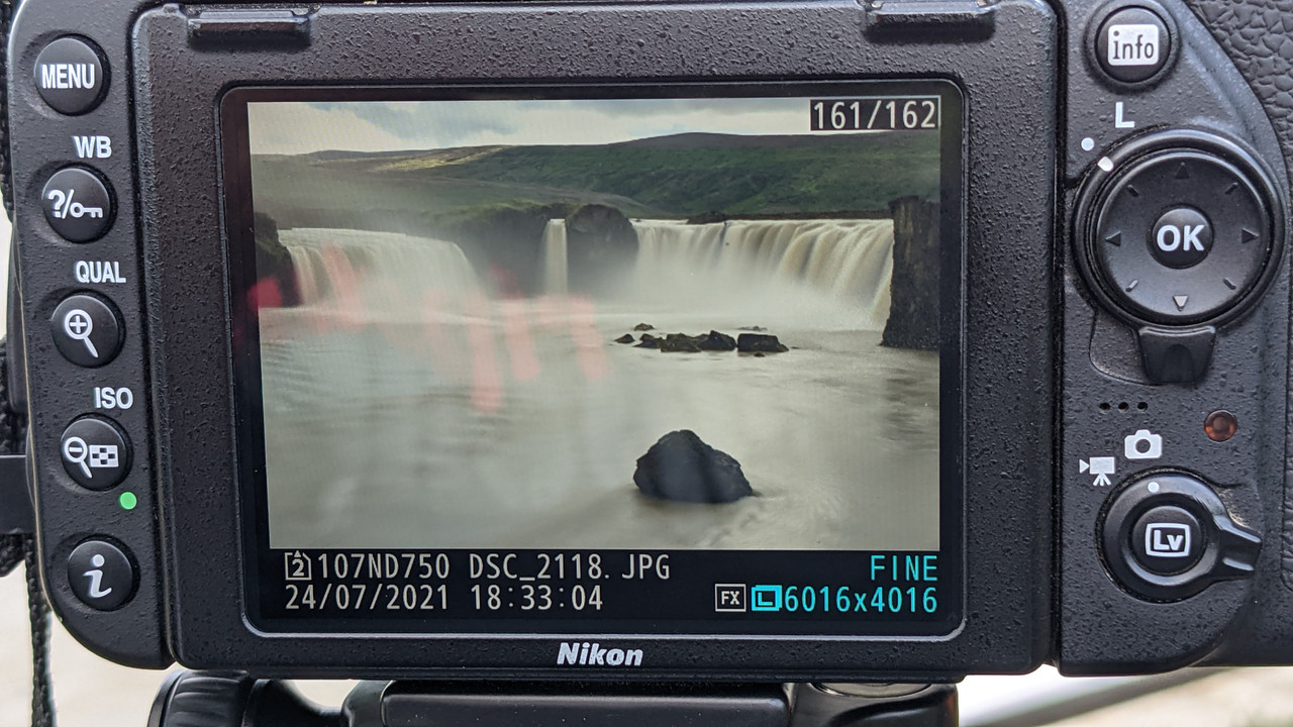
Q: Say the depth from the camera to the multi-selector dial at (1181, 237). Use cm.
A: 14.0 centimeters
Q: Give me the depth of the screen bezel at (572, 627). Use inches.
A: 5.8 inches
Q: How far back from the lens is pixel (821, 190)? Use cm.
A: 14.2 centimeters
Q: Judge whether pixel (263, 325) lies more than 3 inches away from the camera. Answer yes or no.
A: Yes
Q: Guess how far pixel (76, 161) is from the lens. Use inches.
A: 5.7 inches
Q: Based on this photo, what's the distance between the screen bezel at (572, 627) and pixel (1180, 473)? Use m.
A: 0.060 meters
